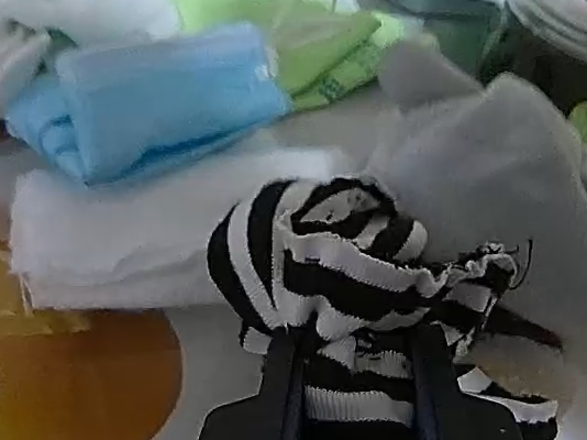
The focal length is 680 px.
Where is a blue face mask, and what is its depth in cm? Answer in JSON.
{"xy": [123, 111], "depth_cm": 16.0}
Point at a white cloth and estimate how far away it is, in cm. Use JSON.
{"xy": [92, 1], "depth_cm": 19.5}
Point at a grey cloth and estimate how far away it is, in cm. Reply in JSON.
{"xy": [490, 165], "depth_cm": 15.6}
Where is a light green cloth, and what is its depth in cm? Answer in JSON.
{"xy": [331, 52], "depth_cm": 25.1}
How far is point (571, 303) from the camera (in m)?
0.166
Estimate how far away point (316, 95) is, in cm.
24.5
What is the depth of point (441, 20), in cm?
29.5
